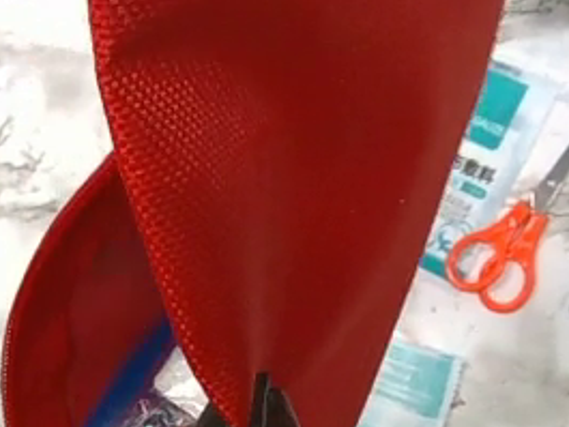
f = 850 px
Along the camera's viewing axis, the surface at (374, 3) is 13.9 cm out.
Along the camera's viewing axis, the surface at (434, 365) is 37.8 cm out.
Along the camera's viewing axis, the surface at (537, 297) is 36.5 cm out.
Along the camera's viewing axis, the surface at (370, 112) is 14.7 cm out.
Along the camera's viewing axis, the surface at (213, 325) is 11.4 cm out.
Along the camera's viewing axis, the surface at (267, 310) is 13.1 cm out.
